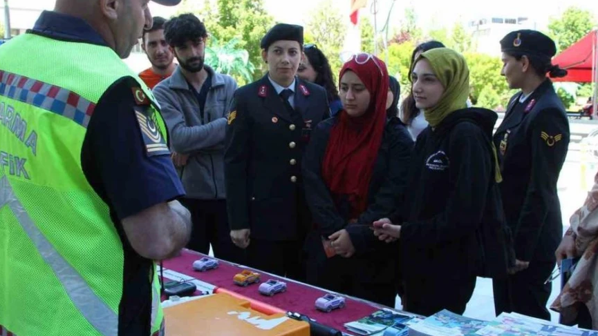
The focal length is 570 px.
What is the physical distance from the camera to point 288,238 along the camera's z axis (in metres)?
2.66

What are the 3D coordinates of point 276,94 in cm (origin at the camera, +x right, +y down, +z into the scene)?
(-11, -35, 271)

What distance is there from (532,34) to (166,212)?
2.32 m

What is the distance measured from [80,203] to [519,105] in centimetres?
230

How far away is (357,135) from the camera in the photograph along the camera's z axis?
237 cm

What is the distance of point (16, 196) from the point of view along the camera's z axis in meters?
1.08

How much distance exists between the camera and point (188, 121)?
10.0 feet

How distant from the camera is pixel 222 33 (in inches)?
907

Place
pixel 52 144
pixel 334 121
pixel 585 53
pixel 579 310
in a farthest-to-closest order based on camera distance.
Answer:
pixel 585 53
pixel 334 121
pixel 579 310
pixel 52 144

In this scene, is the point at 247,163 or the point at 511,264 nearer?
the point at 511,264

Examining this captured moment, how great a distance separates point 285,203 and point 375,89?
0.69 m

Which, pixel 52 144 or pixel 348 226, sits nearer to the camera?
pixel 52 144

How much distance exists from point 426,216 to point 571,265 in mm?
554

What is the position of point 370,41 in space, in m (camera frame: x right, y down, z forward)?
(3.97, -6.99, 31.02)

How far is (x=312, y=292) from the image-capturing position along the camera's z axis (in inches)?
77.3

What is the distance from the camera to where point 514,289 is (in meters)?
2.75

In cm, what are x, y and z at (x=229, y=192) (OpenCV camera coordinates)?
(-33, 11, 268)

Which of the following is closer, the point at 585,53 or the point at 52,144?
the point at 52,144

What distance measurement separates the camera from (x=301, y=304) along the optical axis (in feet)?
6.05

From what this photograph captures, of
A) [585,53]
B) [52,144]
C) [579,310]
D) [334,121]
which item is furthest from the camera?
[585,53]

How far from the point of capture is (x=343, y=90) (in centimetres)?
237

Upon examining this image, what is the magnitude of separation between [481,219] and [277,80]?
3.99 ft

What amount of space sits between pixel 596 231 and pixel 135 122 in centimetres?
156
